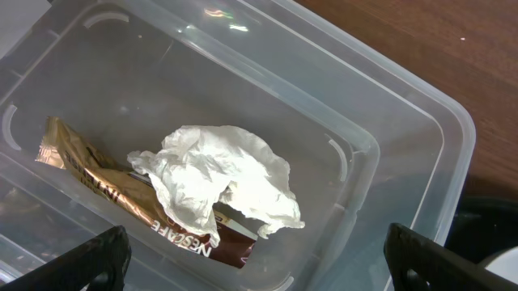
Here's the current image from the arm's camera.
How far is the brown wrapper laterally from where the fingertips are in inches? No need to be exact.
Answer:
5 left
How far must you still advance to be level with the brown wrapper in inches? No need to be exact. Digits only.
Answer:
4
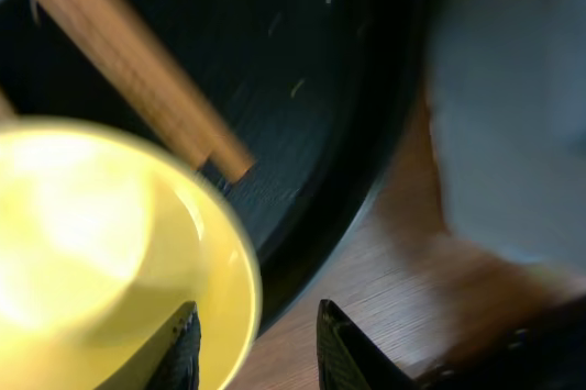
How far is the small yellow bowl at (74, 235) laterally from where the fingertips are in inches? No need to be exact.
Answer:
3 left
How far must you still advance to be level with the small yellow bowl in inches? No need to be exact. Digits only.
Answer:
2
